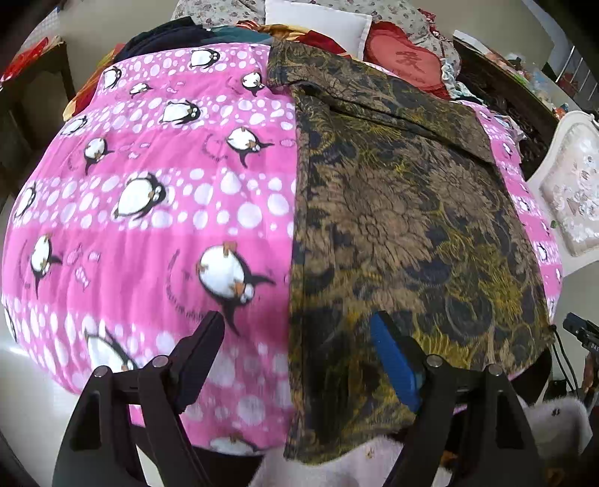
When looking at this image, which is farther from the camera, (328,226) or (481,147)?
(481,147)

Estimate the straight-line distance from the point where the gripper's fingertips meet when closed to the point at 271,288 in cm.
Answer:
2.5

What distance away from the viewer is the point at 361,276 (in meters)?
0.17

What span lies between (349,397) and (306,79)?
1.100ft

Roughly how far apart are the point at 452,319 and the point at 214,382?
201mm

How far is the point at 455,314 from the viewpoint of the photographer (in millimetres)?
174

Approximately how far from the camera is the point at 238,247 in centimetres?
15.5

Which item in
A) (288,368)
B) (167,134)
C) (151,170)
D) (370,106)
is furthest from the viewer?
(370,106)

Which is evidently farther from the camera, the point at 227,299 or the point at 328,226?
the point at 328,226

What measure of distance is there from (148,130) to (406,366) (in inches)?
12.25

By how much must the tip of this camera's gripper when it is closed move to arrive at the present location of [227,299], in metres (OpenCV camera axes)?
(-0.044, -0.005, 0.009)

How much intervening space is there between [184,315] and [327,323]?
9.2 centimetres

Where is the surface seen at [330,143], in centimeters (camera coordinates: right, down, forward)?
(3.0, -10.2, 19.9)

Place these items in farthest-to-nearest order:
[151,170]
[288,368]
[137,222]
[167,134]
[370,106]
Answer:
1. [370,106]
2. [167,134]
3. [151,170]
4. [137,222]
5. [288,368]

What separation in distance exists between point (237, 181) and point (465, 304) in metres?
0.24

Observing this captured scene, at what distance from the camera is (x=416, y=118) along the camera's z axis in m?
0.28

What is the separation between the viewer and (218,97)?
232 mm

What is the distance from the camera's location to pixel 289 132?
220mm

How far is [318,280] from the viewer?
148 mm

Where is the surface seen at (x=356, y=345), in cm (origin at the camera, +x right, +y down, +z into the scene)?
(4.0, 6.4, 14.5)

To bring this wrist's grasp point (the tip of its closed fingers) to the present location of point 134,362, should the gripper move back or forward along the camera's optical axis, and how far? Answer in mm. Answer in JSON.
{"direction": "back", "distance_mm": 20}

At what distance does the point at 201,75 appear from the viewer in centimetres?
24.6

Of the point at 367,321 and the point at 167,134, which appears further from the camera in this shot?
the point at 167,134

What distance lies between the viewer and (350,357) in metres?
0.14

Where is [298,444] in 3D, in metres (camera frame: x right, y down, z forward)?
(0.000, 0.121, 0.108)

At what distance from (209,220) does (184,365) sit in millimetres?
115

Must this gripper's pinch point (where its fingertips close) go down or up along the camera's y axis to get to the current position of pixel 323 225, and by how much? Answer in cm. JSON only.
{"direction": "up", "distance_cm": 5.3}
